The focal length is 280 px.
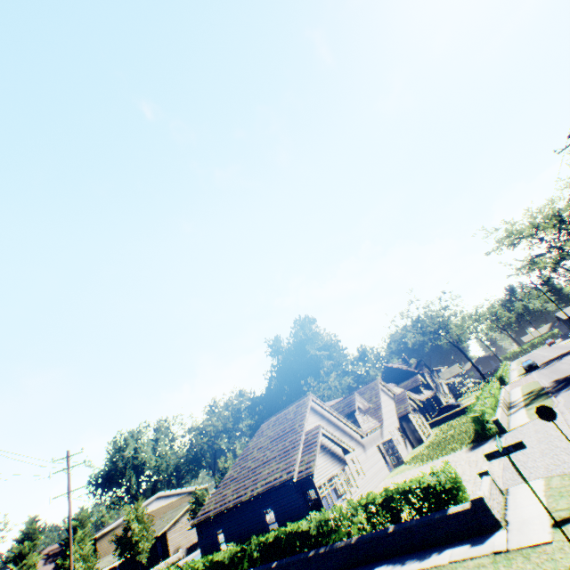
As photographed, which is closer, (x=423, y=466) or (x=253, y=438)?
(x=423, y=466)

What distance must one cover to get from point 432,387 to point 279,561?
44.7 m

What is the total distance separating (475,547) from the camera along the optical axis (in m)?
8.47

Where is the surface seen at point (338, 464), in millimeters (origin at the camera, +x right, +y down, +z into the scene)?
(3574, 11905, 18906)

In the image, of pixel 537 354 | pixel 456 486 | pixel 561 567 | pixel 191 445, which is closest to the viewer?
pixel 561 567

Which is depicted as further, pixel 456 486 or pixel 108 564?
pixel 108 564

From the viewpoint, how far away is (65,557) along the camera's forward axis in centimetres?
3170

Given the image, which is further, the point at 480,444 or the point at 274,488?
the point at 480,444

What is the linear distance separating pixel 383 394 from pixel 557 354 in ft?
137

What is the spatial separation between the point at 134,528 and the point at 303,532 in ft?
102

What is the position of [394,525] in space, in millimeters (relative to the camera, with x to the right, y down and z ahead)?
(4113, 8975, 10656)

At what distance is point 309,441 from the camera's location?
18.5 m

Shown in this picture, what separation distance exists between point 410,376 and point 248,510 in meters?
42.3

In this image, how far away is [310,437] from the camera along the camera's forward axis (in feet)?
61.4

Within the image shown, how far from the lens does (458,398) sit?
60875 millimetres

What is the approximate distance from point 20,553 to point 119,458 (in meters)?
24.4

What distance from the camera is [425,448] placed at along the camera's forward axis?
27312mm

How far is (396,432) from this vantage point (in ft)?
98.5

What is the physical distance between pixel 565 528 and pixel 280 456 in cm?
1489

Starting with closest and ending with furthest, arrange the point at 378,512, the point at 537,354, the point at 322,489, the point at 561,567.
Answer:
1. the point at 561,567
2. the point at 378,512
3. the point at 322,489
4. the point at 537,354

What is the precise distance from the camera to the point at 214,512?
19859 mm

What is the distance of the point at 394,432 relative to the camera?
29484 mm

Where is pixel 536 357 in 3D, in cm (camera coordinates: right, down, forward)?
(5860, 1690, 6638)
